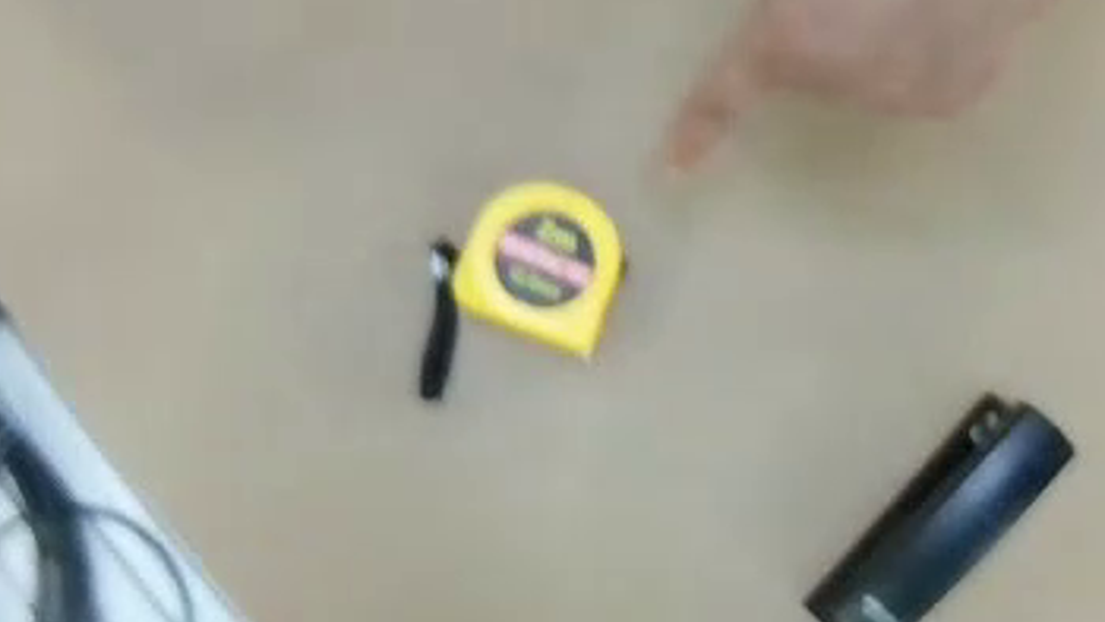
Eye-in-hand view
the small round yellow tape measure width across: 2 in
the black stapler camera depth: 16 in
